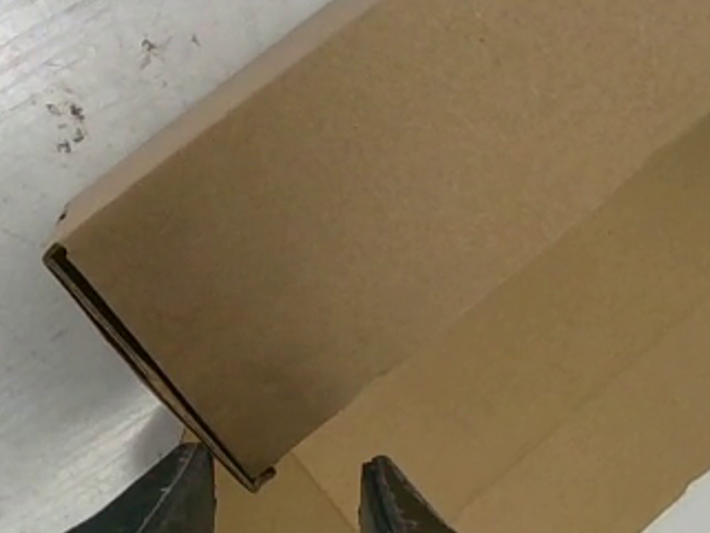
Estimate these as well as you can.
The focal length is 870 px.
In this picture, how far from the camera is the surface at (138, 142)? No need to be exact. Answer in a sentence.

The surface at (138, 142) sits 214 millimeters from the camera.

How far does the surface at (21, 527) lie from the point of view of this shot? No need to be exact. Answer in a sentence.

From the viewpoint of this photo, the surface at (21, 527) is 211 millimeters away.

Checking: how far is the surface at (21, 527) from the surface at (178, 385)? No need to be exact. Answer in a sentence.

The distance from the surface at (21, 527) to the surface at (178, 385) is 112 millimeters.

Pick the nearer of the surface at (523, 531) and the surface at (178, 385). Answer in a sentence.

Between the surface at (523, 531) and the surface at (178, 385), the one closer to the camera is the surface at (178, 385).

